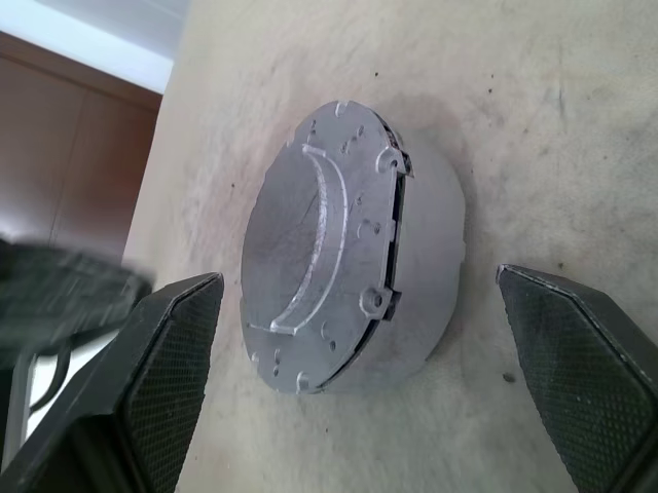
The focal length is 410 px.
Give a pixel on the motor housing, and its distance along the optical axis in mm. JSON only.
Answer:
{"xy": [432, 266], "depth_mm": 97}

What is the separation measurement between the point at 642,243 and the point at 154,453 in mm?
99

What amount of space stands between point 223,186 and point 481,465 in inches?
9.21

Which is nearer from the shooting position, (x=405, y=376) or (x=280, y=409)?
(x=405, y=376)

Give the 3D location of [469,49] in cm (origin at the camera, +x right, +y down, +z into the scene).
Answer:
(4.5, -6.1, 12.5)

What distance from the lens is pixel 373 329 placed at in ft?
0.30

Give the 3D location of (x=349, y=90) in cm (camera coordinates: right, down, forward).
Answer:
(1.1, -6.8, 17.6)

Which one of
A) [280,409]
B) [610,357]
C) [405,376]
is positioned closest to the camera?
[610,357]

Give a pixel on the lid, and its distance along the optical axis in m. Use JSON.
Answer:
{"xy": [309, 240], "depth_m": 0.112}

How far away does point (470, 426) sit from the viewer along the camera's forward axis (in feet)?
0.34

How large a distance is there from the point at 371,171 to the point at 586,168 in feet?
0.16

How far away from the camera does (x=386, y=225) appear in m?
0.09

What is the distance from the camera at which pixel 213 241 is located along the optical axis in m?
0.28

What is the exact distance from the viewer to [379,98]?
159mm

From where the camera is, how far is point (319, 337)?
0.338 ft

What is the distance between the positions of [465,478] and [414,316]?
4.6 cm

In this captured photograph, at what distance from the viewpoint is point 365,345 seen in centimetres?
9.2

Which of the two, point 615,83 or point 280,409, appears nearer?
point 615,83

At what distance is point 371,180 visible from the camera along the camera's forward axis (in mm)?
98
